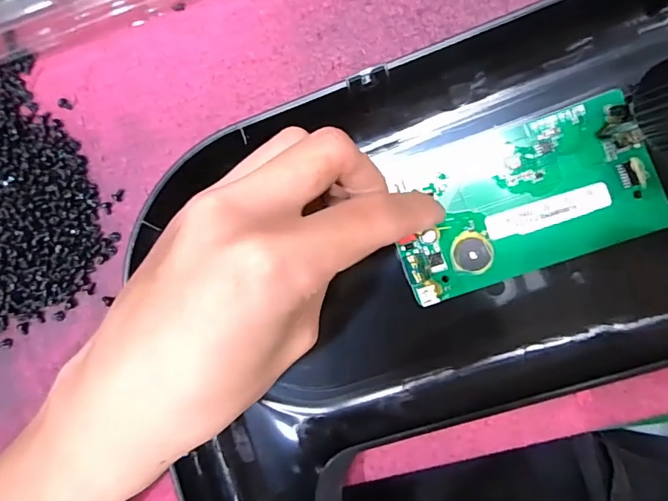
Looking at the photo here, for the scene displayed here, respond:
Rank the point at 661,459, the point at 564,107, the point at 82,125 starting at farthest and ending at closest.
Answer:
the point at 661,459, the point at 82,125, the point at 564,107

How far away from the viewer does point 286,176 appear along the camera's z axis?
146 millimetres

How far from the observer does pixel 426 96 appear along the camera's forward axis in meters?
0.211

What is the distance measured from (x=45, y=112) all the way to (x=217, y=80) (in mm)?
94

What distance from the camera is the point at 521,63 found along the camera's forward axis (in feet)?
0.686

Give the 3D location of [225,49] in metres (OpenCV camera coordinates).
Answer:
(-0.053, -0.099, 0.223)

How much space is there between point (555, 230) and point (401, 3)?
12.3cm

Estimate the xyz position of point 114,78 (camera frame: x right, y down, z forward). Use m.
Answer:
(-0.112, -0.088, 0.228)

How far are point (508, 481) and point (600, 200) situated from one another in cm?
25.5

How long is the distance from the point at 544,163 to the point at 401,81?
0.070 metres

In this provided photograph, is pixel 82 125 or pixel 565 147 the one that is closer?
pixel 565 147

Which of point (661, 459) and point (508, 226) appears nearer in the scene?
point (508, 226)

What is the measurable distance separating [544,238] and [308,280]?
0.397 feet

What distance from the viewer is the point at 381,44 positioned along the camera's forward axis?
21.8 cm

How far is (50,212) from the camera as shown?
0.733 feet

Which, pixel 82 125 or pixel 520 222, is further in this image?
pixel 82 125

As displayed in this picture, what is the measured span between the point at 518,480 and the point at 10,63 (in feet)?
1.409

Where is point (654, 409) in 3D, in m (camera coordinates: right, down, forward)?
(0.135, 0.066, 0.214)

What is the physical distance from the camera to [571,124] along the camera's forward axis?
0.204 metres

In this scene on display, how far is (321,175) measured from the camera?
0.506ft

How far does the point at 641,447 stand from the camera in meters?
0.369

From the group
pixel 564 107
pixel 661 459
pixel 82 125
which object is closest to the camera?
pixel 564 107

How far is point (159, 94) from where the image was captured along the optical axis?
0.738 feet
